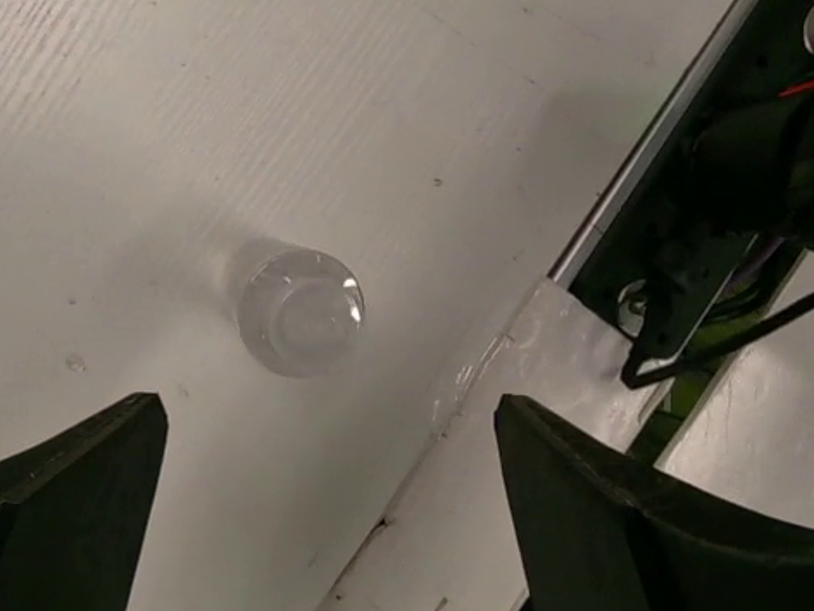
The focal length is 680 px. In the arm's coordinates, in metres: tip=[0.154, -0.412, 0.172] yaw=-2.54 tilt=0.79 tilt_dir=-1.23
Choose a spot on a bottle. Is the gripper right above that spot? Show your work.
Bottle: at (299, 309)
Where the gripper would land: (292, 367)
Error right in the image ≈ 0.001 m
Error up in the image ≈ 0.017 m
Image right, in the arm's axes = (cos(yaw), sin(yaw)) = (cos(-2.54), sin(-2.54)) = (-0.824, -0.566)
Image up, in the arm's axes = (-sin(yaw), cos(yaw)) = (0.566, -0.824)
Move = error right × image right + error up × image up = 0.001 × (-0.824, -0.566) + 0.017 × (0.566, -0.824) = (0.009, -0.015) m
New position = tip + move = (0.154, -0.412) + (0.009, -0.015) = (0.163, -0.427) m
Length of the move = √(0.009² + (-0.015)²) = 0.017 m
Lined up (within 0.02 m)? 0.017 < 0.02, so yes
